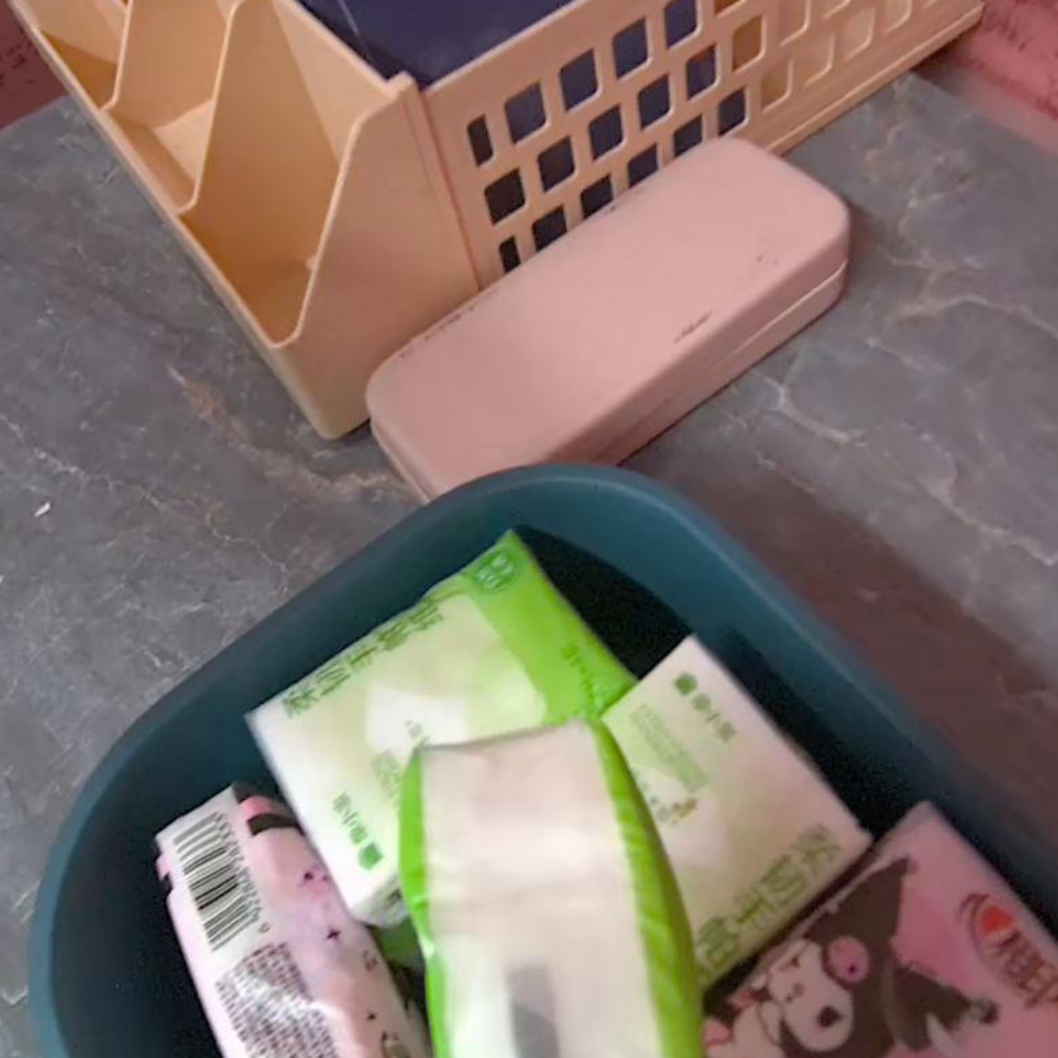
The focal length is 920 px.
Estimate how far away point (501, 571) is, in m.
0.214
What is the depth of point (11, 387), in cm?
35.8
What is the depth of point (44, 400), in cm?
35.2
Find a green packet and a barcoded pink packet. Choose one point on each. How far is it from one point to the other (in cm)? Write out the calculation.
Green packet: pixel (487, 663), depth ≈ 20.2 cm
Barcoded pink packet: pixel (323, 1040), depth ≈ 17.3 cm
Offset in the image plane ≈ 7.0 cm
Depth offset = 20.2 - 17.3 = 2.9 cm
Straight-line distance = √(offset in the image plane² + depth offset²) = √(7.0² + 2.9²) = 7.6 cm
